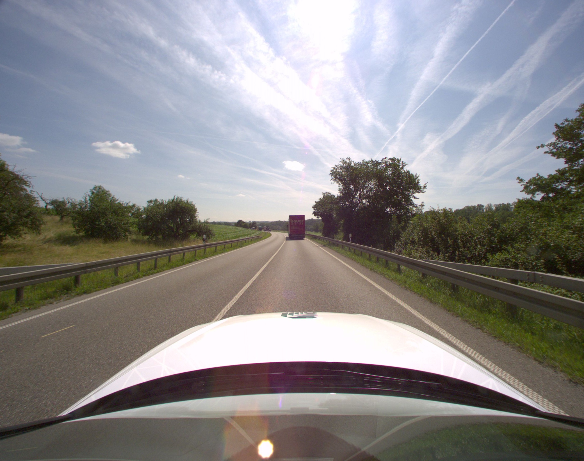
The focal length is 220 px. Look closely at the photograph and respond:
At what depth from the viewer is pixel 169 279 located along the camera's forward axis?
702 cm

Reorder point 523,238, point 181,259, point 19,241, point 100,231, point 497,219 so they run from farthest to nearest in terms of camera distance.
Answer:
point 100,231, point 19,241, point 181,259, point 497,219, point 523,238

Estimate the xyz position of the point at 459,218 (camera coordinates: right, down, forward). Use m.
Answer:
(8.18, -0.54, 10.96)

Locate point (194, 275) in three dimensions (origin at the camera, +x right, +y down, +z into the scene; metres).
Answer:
(-3.55, 1.61, 7.62)

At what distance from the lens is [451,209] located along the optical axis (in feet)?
37.6

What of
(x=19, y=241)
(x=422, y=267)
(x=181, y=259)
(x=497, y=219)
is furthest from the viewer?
(x=19, y=241)

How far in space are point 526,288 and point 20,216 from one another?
31041 mm

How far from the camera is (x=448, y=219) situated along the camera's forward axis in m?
11.2

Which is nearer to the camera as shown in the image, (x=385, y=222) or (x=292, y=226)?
(x=385, y=222)

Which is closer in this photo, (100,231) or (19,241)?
(19,241)

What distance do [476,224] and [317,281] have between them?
8094 millimetres

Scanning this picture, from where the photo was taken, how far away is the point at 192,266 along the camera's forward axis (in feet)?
31.5

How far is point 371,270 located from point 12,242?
101ft

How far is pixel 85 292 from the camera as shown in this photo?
18.7 feet

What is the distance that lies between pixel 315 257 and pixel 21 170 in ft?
86.2

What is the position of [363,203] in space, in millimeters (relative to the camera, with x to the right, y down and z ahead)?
(6628, -2508, 21569)

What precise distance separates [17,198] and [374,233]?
30.8m

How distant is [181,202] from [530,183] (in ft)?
136

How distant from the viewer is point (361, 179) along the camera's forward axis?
72.6 ft

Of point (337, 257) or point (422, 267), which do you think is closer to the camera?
point (422, 267)

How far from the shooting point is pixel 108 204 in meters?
28.9

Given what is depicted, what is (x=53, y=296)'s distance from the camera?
537 cm

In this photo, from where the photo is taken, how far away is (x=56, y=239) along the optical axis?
24.4 m
